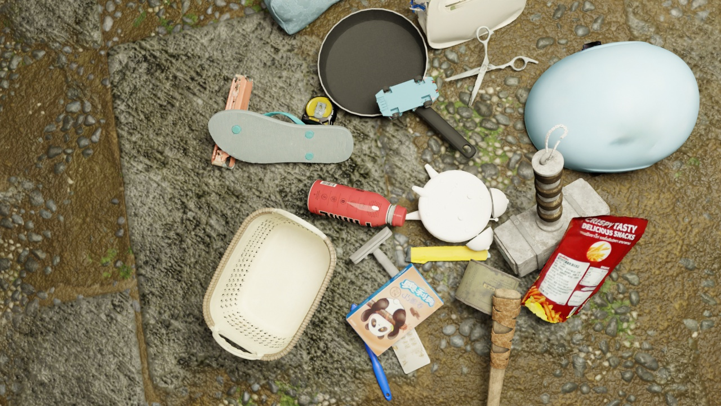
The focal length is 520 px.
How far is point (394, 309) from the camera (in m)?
0.89
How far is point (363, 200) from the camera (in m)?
0.90
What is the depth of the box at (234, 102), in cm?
100.2
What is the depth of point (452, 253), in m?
0.92
